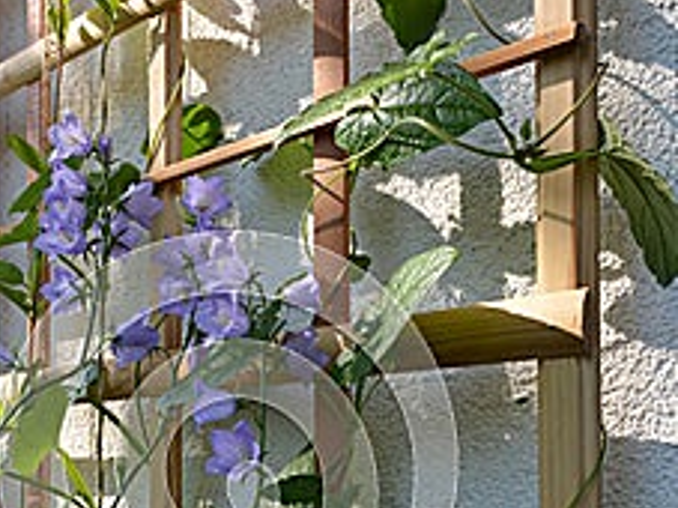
longest dimension the green leaf at (371, 88)
Give it in m. Tell me briefly. close to 0.11 m
the depth at the wooden slat at (437, 333) (m)? Tell me briefly. It's 1.22 m away.
Estimate how far from the lens the vertical wooden batten at (165, 150) is. Give it in m. Tell me briefly. Its depth is about 1.49 m.
Need depth of the green leaf at (371, 88) from the camera. Give it in m. Tell me briefly. It's roughly 1.16 m from the lens.
